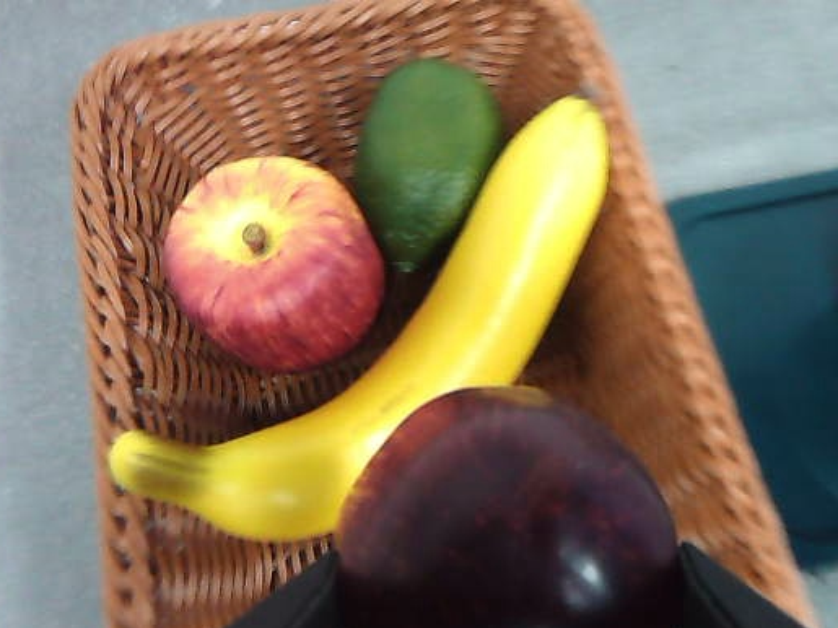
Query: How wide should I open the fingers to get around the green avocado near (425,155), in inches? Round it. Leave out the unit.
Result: 2
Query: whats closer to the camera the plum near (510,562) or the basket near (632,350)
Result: plum
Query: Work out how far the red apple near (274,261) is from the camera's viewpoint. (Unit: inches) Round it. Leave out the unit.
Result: 9
